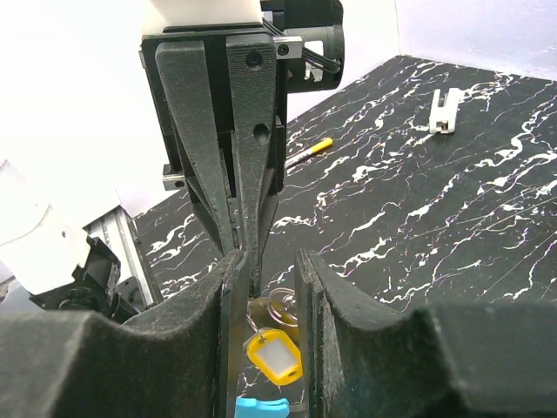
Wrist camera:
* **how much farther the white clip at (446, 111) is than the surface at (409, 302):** 176 mm
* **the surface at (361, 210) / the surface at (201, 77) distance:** 366 mm
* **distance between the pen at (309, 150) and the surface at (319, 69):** 385 mm
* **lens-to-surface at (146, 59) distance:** 156 mm
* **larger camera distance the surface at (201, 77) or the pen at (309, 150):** the pen at (309, 150)
